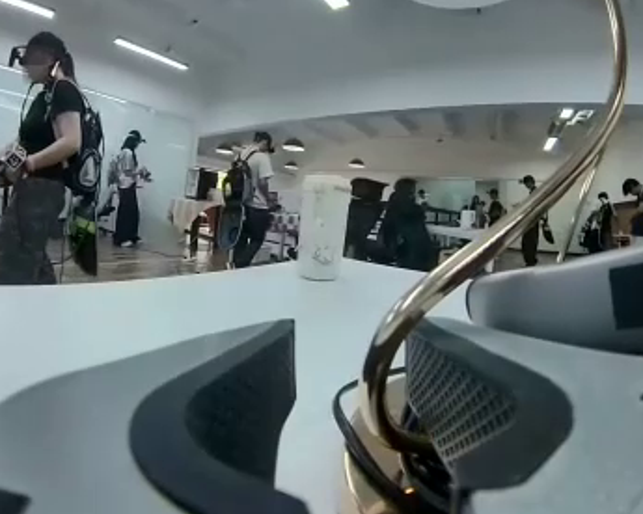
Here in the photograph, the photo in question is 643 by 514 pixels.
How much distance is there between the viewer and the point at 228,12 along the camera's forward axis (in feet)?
10.057

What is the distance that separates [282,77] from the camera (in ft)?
12.649

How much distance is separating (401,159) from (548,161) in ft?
10.335

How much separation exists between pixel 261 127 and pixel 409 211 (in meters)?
3.168

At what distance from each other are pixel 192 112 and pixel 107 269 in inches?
141.26

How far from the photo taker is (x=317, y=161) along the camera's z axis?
585.3 cm

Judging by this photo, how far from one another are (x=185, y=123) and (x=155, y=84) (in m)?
0.930

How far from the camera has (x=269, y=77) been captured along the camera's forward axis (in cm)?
400.8

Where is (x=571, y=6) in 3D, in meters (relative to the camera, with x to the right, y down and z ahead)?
(2.641, -2.513, 1.499)

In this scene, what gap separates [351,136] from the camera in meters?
5.340

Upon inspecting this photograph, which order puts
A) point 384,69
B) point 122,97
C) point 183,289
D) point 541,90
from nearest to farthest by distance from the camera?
point 183,289 < point 541,90 < point 384,69 < point 122,97

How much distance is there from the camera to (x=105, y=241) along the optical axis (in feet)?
12.533

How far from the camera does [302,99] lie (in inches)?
145.92

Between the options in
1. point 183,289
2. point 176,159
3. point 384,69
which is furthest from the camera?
point 176,159

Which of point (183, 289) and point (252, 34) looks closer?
point (183, 289)

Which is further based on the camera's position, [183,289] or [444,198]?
[444,198]

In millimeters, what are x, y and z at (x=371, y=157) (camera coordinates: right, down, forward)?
(990, -1970, 5280)

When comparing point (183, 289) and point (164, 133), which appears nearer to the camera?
point (183, 289)

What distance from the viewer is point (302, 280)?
1.581 feet

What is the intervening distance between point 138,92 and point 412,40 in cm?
456.2

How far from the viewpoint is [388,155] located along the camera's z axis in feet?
16.734

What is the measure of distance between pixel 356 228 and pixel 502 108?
7.042 feet

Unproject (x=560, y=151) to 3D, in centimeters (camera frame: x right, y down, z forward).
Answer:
(478.8, -189.0, 419.3)
